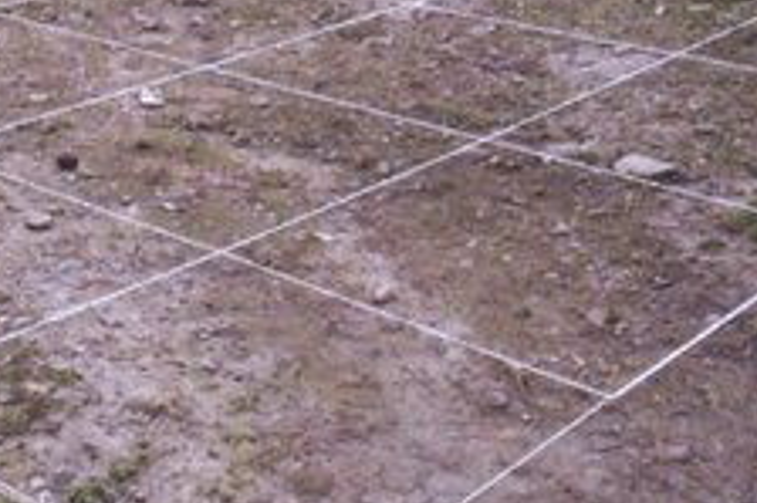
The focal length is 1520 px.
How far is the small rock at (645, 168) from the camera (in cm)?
289.9
